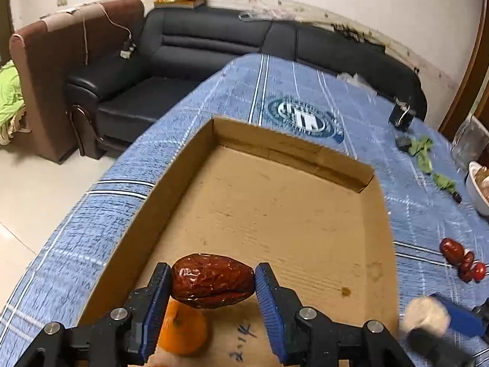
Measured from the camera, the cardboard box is 23 cm away.
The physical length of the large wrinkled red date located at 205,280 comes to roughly 4 cm.
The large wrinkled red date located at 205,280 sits 10 cm from the camera.
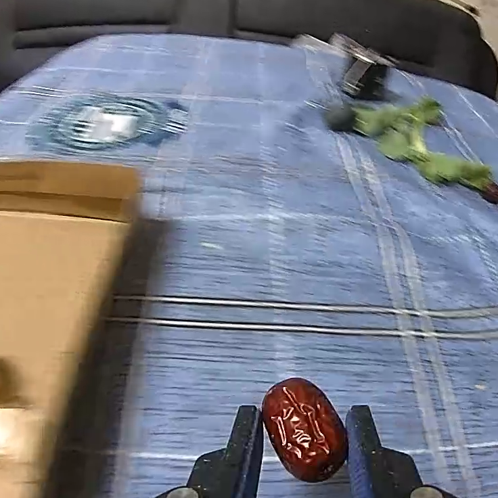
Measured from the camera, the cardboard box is 21 cm away.
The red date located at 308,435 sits 12 cm from the camera.
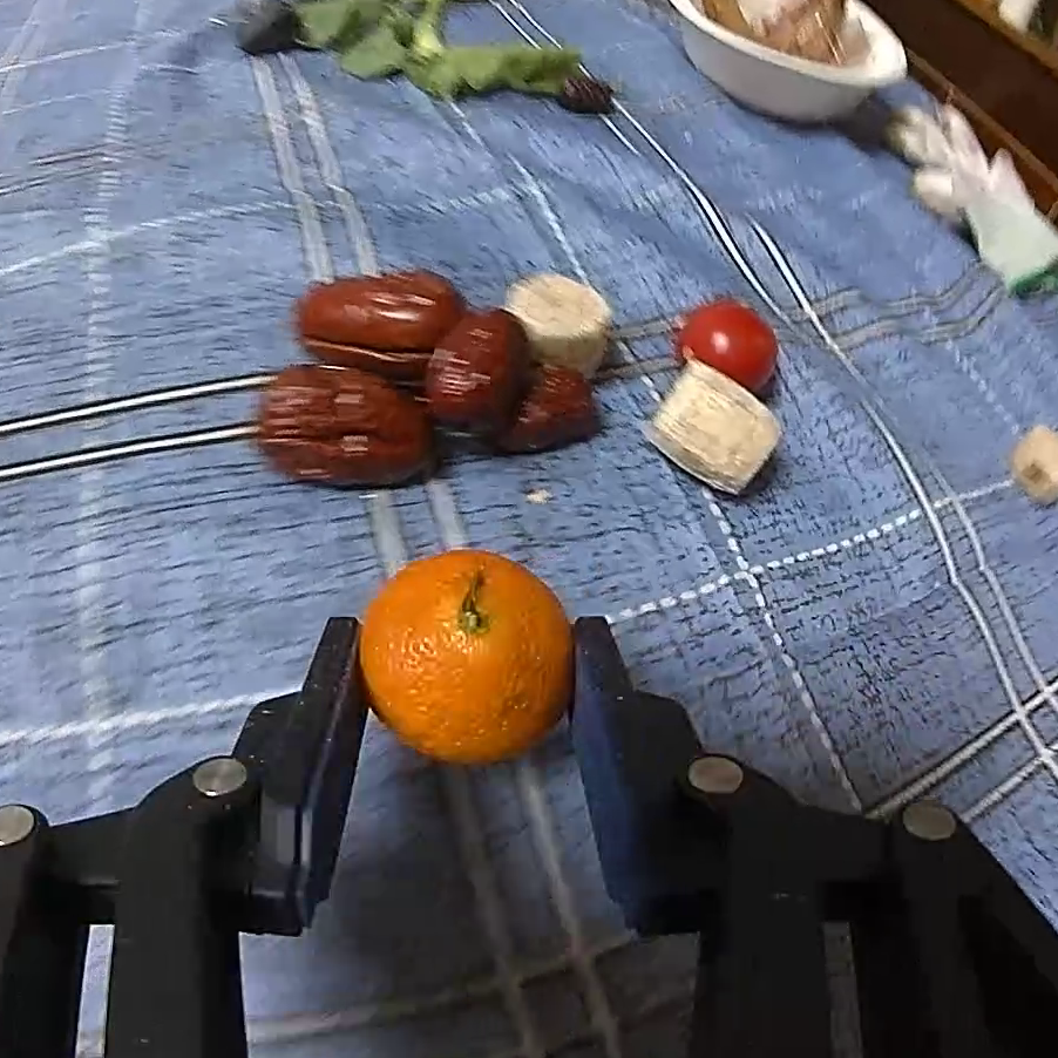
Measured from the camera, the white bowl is 32 cm away.
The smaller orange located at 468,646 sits 10 cm from the camera.
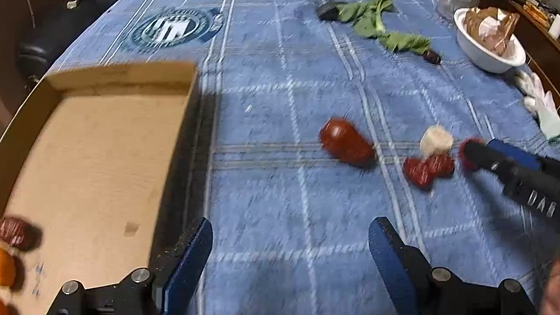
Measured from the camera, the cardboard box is 18 cm away.
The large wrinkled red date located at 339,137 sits 20 cm from the camera.
